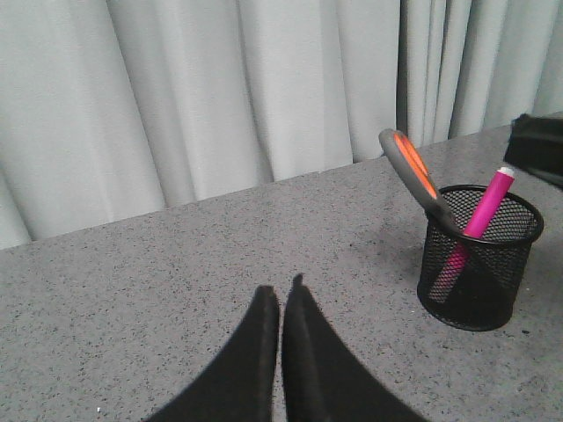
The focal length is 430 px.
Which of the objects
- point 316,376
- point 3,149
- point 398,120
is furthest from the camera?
point 398,120

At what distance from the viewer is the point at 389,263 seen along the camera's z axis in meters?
0.454

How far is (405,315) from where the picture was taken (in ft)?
1.281

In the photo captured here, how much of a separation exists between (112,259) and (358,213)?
0.291 meters

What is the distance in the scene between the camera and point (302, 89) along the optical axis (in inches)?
22.10

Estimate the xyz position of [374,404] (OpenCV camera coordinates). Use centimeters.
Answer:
(1.4, 3.1, 6.4)

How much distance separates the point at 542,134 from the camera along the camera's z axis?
0.278m

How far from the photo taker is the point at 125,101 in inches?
18.92

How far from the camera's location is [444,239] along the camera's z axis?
1.134 ft

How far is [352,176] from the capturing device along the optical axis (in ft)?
2.033

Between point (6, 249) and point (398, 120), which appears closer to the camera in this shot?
point (6, 249)

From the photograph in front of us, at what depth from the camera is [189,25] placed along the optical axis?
1.528 feet

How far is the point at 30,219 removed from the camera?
0.531 metres

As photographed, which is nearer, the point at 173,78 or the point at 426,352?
the point at 426,352

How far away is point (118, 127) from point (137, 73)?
2.63 inches

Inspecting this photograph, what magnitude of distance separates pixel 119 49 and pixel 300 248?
28.7 cm

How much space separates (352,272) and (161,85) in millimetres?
304

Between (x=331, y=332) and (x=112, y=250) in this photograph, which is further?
(x=112, y=250)

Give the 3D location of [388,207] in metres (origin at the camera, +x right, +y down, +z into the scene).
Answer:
(0.133, 0.018, 0.544)

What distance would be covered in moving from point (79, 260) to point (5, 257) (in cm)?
8.8

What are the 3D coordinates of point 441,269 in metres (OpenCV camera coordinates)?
(0.132, 0.063, 0.362)

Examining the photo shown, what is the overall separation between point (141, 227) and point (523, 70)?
0.655 m

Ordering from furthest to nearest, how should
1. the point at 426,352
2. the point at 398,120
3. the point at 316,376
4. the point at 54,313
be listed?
the point at 398,120
the point at 54,313
the point at 426,352
the point at 316,376
